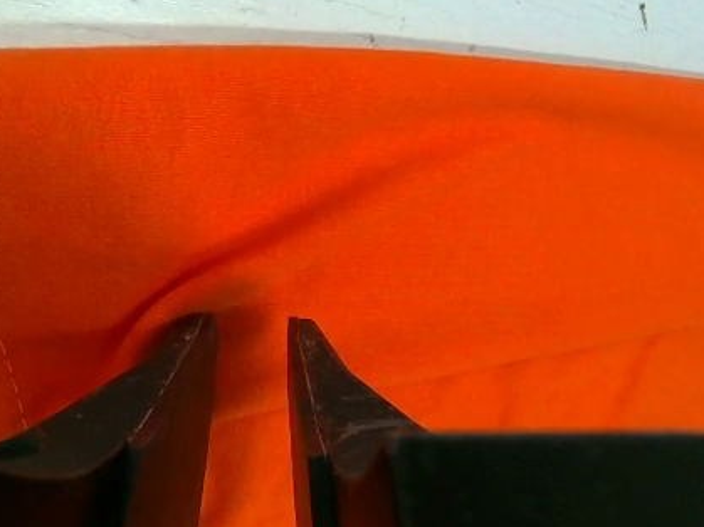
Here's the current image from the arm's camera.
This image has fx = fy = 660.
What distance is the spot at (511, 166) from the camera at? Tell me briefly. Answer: 8.1 inches from the camera.
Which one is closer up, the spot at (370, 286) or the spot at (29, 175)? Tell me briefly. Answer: It looks like the spot at (29, 175) is nearer.
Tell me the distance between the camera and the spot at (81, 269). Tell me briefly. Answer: 5.0 inches.
